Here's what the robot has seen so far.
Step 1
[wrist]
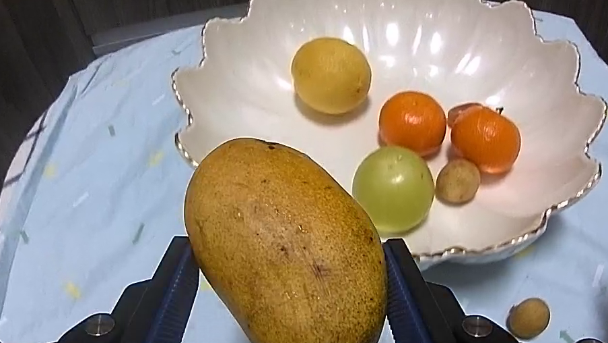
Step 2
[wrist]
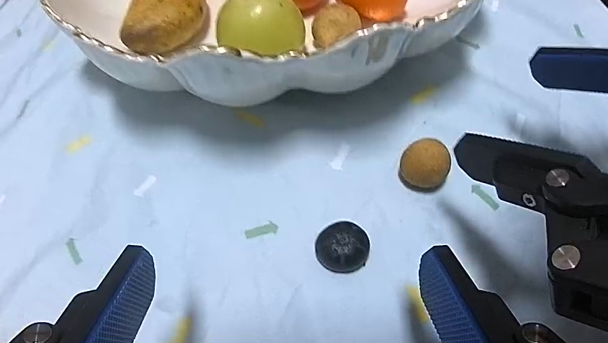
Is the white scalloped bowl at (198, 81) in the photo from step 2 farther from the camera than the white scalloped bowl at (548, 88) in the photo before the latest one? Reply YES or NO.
NO
